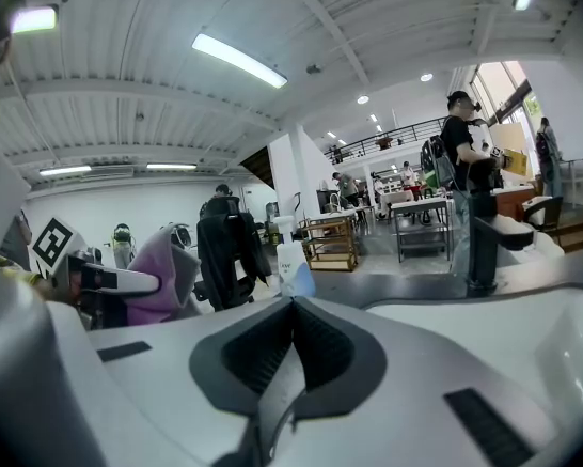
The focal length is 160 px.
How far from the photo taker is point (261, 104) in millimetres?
2286

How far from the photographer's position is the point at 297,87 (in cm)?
197.7

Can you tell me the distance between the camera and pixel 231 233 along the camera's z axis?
1.182m

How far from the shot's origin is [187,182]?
4124mm

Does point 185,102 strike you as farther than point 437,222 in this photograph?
No

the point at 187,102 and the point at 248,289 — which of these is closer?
the point at 248,289

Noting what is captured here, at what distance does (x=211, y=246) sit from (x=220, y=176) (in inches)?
175.16

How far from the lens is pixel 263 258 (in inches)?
57.25

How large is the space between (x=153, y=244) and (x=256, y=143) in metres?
3.830

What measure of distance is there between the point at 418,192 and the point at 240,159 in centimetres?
432.4

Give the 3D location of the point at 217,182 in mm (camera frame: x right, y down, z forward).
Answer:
(-2406, -1625, 4764)

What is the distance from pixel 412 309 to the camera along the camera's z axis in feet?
0.704

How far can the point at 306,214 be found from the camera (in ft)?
9.783

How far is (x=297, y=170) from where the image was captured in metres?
2.892

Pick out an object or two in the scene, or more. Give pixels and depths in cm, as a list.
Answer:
- dispenser (290,263): 25.9 cm
- cloth (180,278): 21.0 cm

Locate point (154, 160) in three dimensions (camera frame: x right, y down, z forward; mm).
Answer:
(-3310, -1669, 2940)

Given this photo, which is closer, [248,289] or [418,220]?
[248,289]

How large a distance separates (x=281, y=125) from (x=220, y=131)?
1.310m
